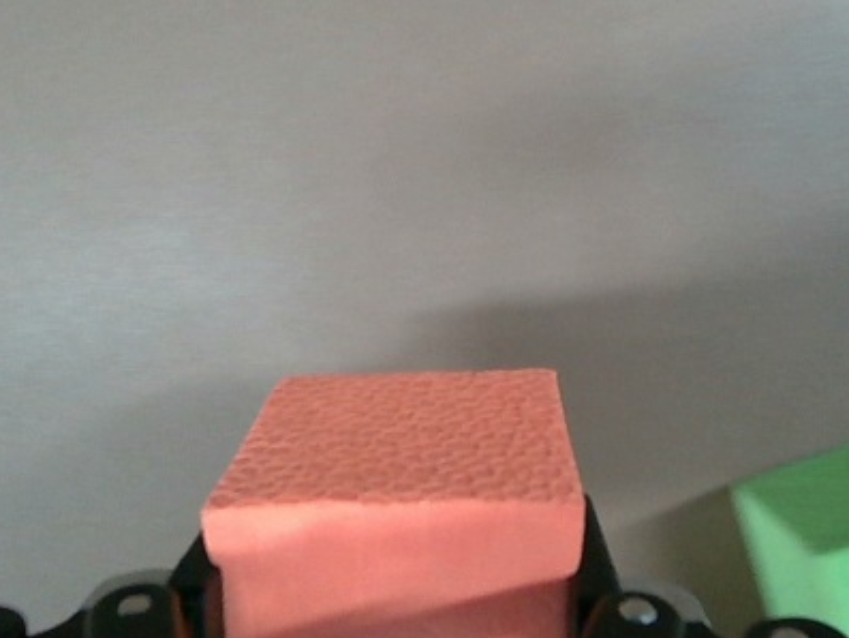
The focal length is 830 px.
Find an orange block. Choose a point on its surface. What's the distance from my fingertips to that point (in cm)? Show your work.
Where the fingertips would meet: pixel (408, 558), depth ~ 16.4 cm
Orange block: pixel (394, 514), depth ~ 12.7 cm
Ahead = object depth - fingertip depth = 12.7 - 16.4 = -3.7 cm
Right of the fingertips ~ 0.0 cm
Down from the fingertips ~ -2.1 cm
Distance = sqrt(ahead**2 + right**2 + down**2) = sqrt((-3.7)**2 + 0.0**2 + (-2.1)**2) = 4.3 cm
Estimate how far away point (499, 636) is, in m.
0.131
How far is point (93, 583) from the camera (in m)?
0.262
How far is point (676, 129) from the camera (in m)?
0.259
